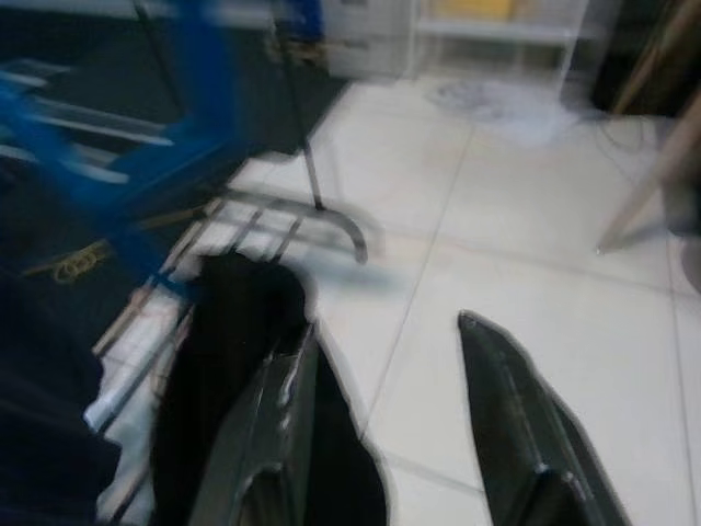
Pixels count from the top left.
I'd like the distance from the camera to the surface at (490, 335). 9.5cm, roughly.
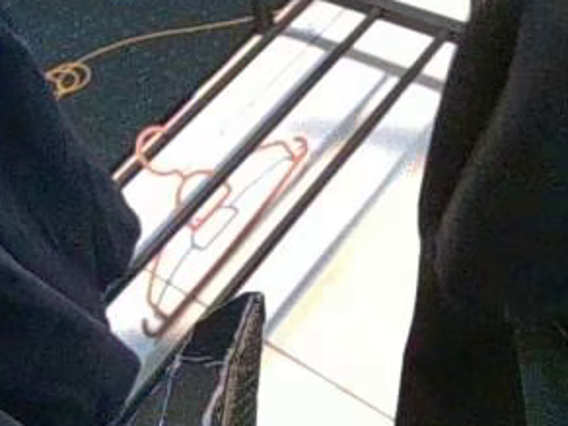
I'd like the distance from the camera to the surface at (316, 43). 115.7cm, roughly.
